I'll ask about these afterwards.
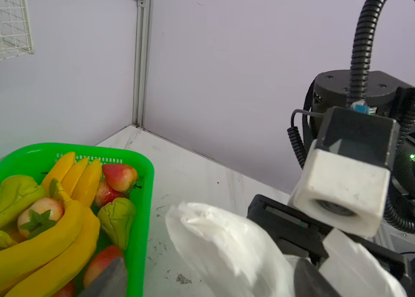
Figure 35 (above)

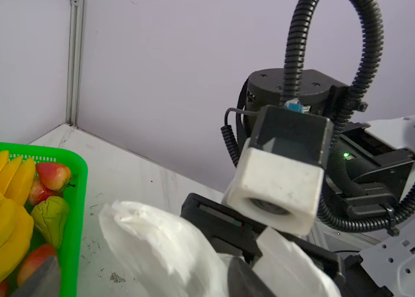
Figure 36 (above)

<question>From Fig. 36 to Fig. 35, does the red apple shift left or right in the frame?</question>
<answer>right</answer>
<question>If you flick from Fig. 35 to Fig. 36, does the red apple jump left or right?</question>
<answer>left</answer>
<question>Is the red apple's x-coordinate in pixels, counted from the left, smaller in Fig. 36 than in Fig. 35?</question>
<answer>yes</answer>
